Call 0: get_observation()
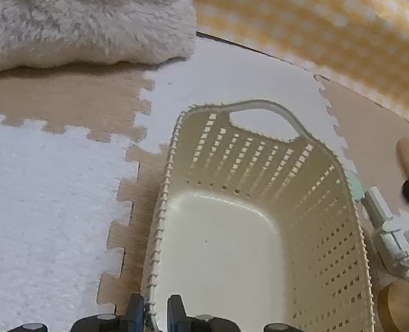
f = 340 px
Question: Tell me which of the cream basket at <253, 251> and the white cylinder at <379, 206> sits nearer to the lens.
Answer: the cream basket

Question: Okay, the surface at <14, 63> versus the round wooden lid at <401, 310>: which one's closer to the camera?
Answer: the round wooden lid at <401, 310>

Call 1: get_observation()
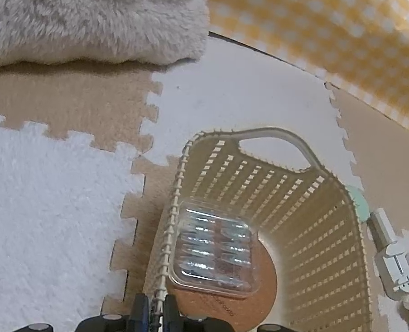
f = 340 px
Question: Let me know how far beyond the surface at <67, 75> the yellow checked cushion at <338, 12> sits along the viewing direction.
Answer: approximately 0.104 m

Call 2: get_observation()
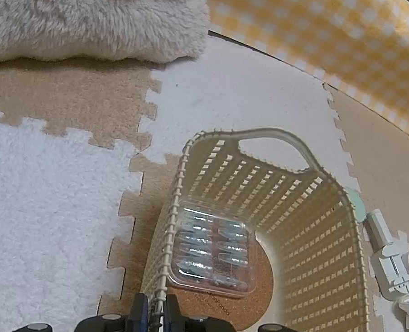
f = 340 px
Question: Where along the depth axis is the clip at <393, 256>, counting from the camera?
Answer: approximately 0.352 m

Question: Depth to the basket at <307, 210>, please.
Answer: approximately 0.271 m

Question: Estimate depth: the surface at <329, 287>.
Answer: approximately 0.230 m

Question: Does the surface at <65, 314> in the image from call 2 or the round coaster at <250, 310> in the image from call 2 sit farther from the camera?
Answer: the round coaster at <250, 310> in the image from call 2

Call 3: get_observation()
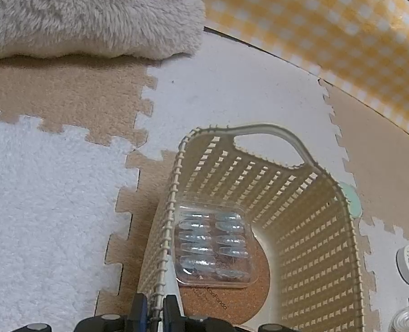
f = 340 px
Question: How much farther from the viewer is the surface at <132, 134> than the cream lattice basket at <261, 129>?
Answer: approximately 0.088 m

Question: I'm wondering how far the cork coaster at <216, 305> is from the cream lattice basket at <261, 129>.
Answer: approximately 0.135 m

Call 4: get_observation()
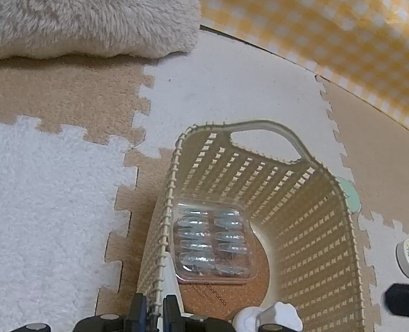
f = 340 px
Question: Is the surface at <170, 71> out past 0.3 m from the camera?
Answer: yes

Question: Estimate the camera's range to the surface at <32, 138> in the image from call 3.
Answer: approximately 0.279 m

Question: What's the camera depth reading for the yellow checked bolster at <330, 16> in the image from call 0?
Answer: approximately 0.490 m

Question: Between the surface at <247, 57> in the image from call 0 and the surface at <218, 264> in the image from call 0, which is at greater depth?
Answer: the surface at <247, 57> in the image from call 0

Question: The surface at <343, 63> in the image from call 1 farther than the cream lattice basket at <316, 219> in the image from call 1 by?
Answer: approximately 0.272 m

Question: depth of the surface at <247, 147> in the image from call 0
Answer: approximately 0.274 m

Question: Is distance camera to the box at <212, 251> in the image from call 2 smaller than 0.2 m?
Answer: no

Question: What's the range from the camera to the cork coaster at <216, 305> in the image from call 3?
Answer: approximately 0.243 m

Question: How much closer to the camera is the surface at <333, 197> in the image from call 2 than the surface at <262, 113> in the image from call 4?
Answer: 0.183 m

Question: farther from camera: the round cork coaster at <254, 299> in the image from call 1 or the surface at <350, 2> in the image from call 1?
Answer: the surface at <350, 2> in the image from call 1

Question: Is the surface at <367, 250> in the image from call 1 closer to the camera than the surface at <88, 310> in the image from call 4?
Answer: no

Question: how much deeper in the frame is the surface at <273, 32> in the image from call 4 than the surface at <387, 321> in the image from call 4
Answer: approximately 0.210 m

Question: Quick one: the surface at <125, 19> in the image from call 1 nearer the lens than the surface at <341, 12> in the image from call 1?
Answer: yes

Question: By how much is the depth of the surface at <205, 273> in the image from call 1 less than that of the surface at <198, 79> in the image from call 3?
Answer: 0.186 m

